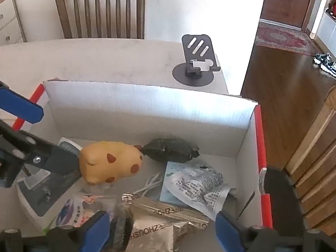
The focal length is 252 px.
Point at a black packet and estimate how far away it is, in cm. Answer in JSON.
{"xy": [171, 149], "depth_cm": 31.7}
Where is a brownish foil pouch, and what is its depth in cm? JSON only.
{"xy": [156, 237], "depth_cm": 23.1}
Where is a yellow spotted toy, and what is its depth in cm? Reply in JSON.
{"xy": [110, 163], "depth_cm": 27.2}
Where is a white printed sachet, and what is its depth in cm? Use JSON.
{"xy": [196, 185], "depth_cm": 27.0}
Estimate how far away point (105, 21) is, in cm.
112.7
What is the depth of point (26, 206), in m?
0.248
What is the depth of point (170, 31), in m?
1.188
